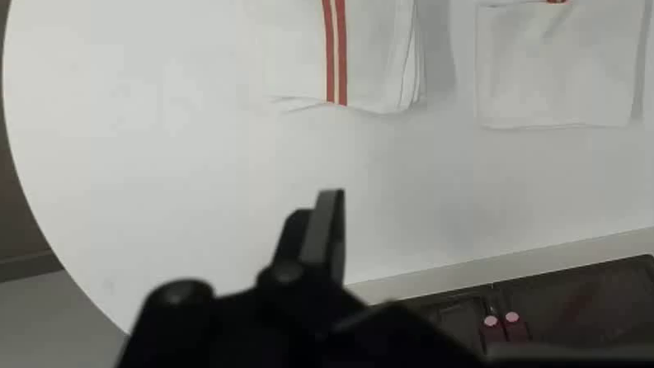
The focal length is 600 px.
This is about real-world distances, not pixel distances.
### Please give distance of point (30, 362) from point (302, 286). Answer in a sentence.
The vector from point (30, 362) to point (302, 286) has a length of 60.1 in.

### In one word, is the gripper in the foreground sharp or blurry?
Blurry

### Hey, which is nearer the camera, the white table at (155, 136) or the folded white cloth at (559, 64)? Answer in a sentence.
In the comparison between the white table at (155, 136) and the folded white cloth at (559, 64), the closer to the camera is the folded white cloth.

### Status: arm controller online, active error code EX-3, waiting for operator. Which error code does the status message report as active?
The active error code is EX-3.

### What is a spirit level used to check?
A spirit level is used to check whether a surface is perfectly horizontal or vertical.

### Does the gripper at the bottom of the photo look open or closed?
It looks closed

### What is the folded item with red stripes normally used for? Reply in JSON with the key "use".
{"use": "drying or wiping things"}

